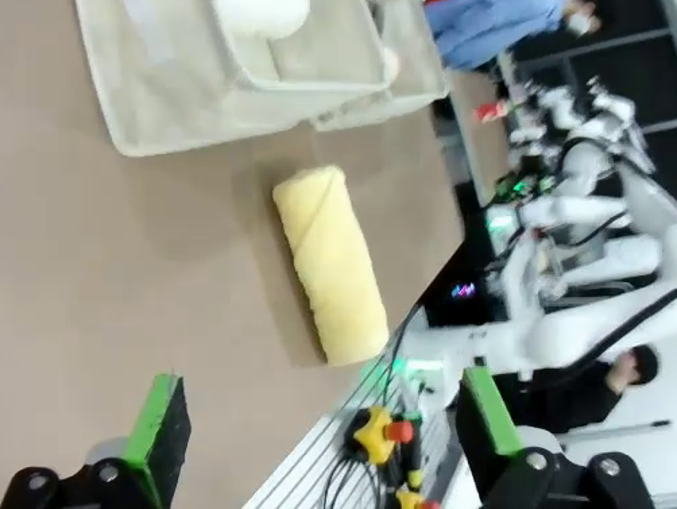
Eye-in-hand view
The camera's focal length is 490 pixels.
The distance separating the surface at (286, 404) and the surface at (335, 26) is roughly 422mm.
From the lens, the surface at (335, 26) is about 526mm away.
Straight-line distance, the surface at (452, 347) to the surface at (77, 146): 867mm.
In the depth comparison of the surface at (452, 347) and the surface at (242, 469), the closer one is the surface at (242, 469).
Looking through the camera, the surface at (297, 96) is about 365mm away.
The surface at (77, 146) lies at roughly 320mm from the camera.
